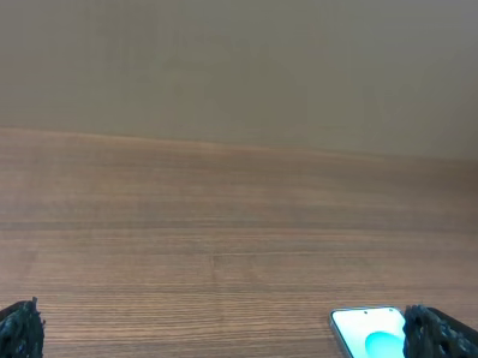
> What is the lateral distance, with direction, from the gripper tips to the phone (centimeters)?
11.3 centimeters right
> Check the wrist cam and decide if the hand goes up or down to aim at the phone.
down
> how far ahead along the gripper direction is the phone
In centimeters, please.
16.6 centimeters
